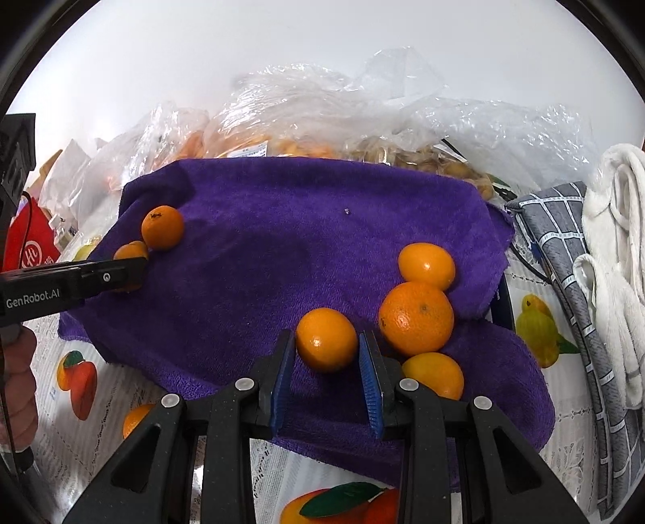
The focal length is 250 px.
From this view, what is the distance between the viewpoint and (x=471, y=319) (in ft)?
0.426

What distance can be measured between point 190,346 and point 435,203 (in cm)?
21.9

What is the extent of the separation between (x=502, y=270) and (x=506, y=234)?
0.085 metres

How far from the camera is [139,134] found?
24.2 centimetres

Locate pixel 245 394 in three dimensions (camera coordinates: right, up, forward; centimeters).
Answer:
(-2.6, -3.9, 7.1)

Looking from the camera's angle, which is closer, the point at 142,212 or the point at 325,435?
the point at 325,435

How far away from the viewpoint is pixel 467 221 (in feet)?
0.563

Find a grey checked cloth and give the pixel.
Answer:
[564,250]

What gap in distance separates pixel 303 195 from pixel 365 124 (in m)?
0.098

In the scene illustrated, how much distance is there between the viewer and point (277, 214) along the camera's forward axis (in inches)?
8.35

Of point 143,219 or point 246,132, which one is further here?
point 246,132

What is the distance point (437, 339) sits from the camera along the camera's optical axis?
0.112 metres

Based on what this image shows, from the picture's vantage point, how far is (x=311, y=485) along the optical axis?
91 mm

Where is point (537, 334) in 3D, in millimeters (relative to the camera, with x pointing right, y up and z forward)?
(156, -45, 132)

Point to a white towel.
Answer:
[616,262]

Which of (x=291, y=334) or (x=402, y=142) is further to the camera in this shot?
(x=402, y=142)

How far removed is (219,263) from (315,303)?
0.271 ft

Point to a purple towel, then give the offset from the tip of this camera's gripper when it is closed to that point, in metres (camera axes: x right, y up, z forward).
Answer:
[281,241], offset (-0.036, 0.062, 0.061)

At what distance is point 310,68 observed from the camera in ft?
0.670

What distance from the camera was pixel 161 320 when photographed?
0.484ft
